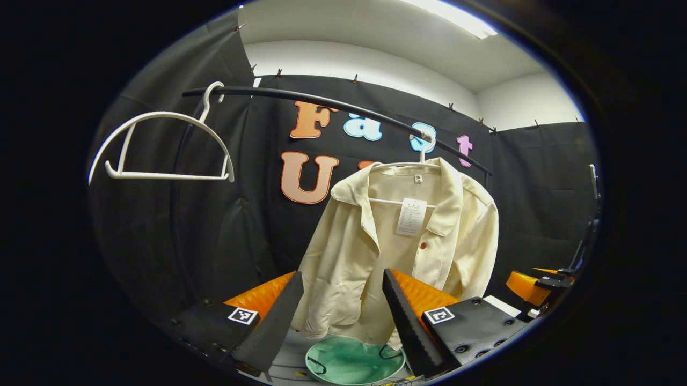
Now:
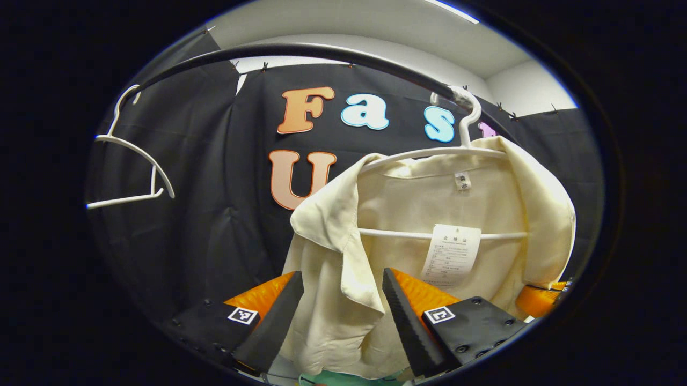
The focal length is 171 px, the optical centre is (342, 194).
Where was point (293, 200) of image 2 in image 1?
[301, 194]
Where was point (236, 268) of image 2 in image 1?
[242, 253]
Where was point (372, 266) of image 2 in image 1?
[376, 221]
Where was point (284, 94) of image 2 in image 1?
[297, 103]
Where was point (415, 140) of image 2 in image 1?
[401, 151]
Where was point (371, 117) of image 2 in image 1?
[368, 130]
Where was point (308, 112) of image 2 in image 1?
[317, 122]
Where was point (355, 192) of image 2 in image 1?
[368, 179]
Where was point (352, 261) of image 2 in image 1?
[365, 212]
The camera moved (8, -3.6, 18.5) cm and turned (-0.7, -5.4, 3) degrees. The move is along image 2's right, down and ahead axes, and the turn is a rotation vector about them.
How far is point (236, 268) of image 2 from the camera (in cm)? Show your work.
In image 1: (242, 253)
Lens distortion: too large to triangulate
Depth by eye ≈ 73.6 cm
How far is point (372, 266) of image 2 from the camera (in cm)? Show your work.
In image 1: (376, 221)
Lens distortion: too large to triangulate
Depth by eye ≈ 18.4 cm
